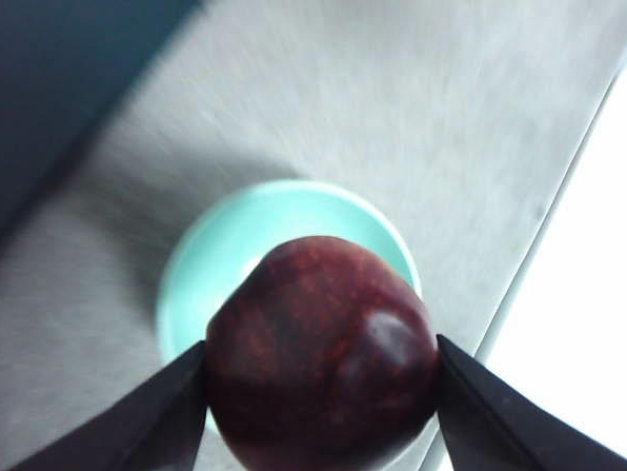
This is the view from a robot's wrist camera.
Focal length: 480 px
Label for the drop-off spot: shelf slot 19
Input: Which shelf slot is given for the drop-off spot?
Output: The drop-off spot is shelf slot 19.
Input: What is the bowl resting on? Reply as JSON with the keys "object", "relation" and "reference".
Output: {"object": "bowl", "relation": "on", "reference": "grey surface"}
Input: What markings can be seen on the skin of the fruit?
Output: Its skin has reddish streaks and speckles on a darker background.
Input: Is the separation between the spot at [27, 308] and the camera under 20cm? Format: JSON
Output: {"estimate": false}
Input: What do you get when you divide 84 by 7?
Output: 84 divided by 7 is 12.
Input: What's the depth of the spot at [521, 20] in this frame (cm)? Format: JSON
Output: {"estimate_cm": 33.8}
Input: Check which of the round glossy dark maroon plum at [321, 364] and the spot at [249, 236] is farther from the camera. Format: JSON
Output: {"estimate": "spot at [249, 236]"}
Input: distance from the spot at [27, 308] to the round glossy dark maroon plum at [321, 364] (cm)? Format: JSON
Output: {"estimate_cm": 20.8}
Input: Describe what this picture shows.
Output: A dark red, plum-like fruit is held between two black gripper fingers in front of a pale turquoise bowl on a grey surface.
